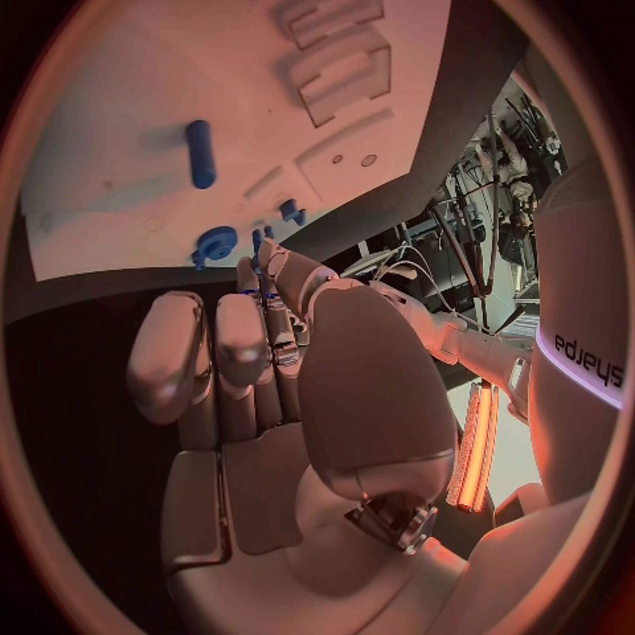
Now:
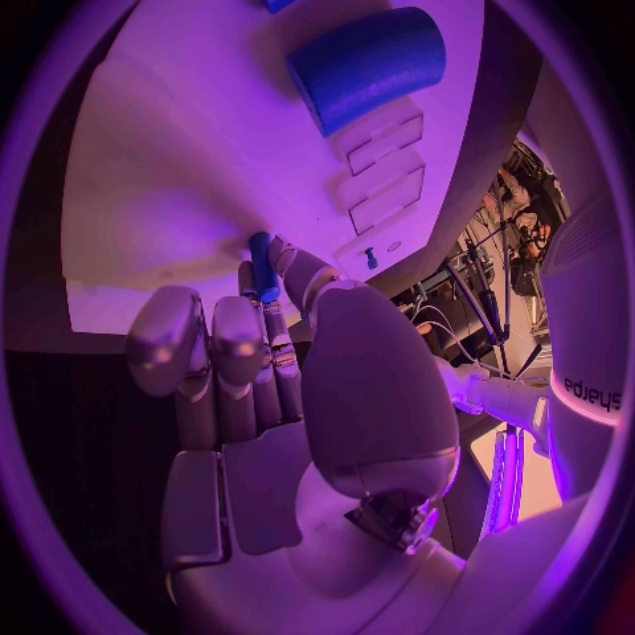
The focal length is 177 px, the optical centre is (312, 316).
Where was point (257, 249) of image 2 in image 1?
[196, 138]
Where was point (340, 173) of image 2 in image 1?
[291, 55]
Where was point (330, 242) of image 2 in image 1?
[289, 143]
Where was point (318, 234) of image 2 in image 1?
[273, 131]
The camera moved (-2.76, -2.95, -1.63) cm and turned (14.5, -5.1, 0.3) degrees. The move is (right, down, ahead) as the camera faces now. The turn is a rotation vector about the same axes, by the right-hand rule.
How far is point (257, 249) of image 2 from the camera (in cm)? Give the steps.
Match in image 1: (196, 138)
Lens distortion: too large to triangulate
Depth by eye ≈ 11.9 cm
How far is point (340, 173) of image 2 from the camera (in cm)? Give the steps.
Match in image 1: (291, 55)
Lens distortion: too large to triangulate
Depth by eye ≈ 11.3 cm
